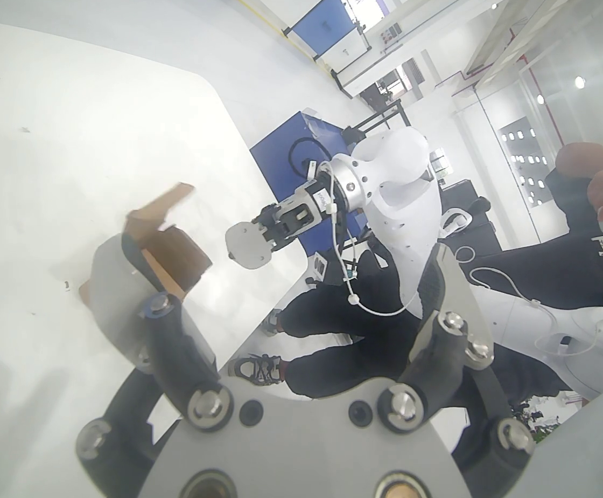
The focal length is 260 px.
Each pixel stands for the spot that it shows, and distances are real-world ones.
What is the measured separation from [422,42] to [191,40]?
15.902 feet

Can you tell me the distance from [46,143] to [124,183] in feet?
0.34

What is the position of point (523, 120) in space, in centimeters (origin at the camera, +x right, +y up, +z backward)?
(524.4, 300.1, -548.9)

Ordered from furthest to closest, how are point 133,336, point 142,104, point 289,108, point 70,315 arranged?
point 289,108 > point 142,104 > point 70,315 > point 133,336

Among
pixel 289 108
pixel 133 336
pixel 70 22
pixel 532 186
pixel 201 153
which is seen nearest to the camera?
pixel 133 336

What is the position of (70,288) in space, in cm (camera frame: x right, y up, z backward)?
(-26.5, -4.5, -29.2)

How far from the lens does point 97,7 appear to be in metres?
1.30

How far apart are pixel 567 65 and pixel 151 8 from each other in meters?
7.03

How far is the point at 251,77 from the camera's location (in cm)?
255.6

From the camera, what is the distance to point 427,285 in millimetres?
110

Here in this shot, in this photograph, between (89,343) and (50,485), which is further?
(89,343)

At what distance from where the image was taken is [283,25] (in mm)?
3889

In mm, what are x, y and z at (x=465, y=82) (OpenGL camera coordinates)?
(4129, 4173, -5910)

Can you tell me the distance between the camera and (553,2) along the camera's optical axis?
3.59 m

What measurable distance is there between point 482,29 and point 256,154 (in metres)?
7.73

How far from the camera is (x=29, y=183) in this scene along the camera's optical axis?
29.1 cm

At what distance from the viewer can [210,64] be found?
2041 millimetres

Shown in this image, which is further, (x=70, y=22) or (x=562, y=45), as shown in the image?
(x=562, y=45)

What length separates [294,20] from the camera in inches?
149.82

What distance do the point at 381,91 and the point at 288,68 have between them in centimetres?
381.2

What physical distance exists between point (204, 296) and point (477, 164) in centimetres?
745.9

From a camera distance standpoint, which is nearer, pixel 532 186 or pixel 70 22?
pixel 70 22

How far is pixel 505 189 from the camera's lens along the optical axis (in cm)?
576.7
